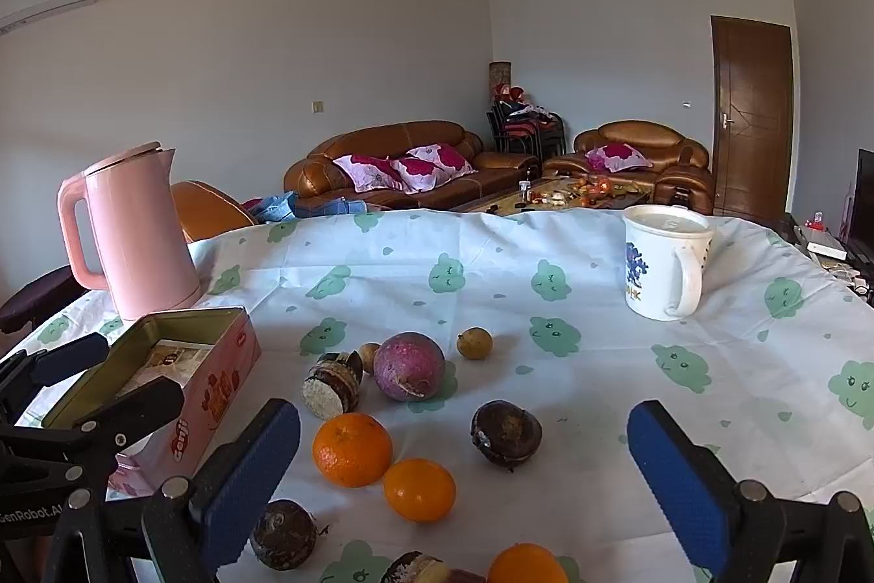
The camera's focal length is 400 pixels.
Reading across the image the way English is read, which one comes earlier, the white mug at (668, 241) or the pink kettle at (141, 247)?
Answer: The pink kettle
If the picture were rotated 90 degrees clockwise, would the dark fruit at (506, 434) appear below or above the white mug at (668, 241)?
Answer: Above
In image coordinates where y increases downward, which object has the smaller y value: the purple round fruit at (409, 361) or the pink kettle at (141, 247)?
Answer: The pink kettle
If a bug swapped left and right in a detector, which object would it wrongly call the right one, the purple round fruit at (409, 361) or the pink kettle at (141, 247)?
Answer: The pink kettle
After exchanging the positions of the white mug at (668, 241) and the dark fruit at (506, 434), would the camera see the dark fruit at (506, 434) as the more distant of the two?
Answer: Yes
